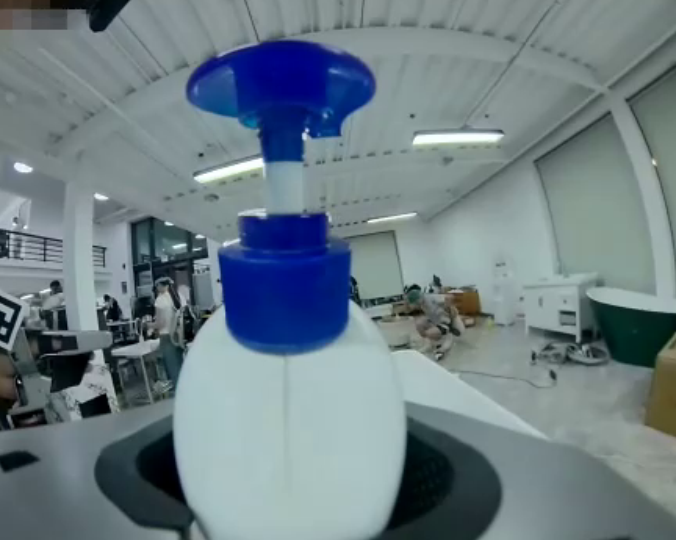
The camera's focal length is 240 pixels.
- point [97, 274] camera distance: 590 cm.
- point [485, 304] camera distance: 481 cm.
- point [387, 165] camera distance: 326 cm.
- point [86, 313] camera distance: 141 cm.
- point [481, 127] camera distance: 275 cm.
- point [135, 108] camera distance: 120 cm.
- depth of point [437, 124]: 266 cm.
